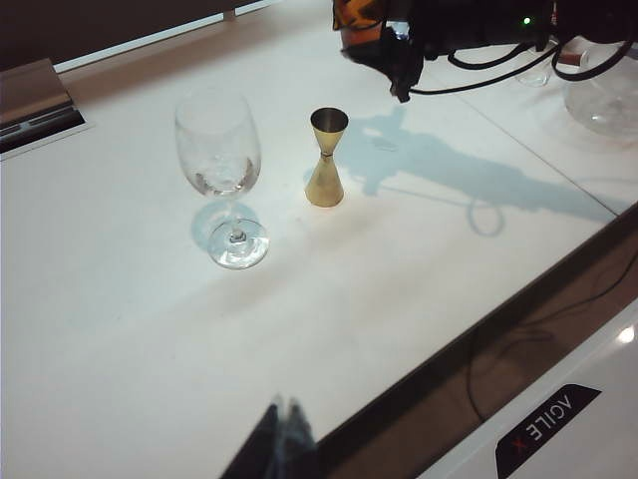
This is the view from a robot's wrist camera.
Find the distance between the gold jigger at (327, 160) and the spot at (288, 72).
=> 11.2 inches
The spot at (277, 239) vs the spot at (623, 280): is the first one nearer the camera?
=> yes
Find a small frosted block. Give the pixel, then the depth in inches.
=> not found
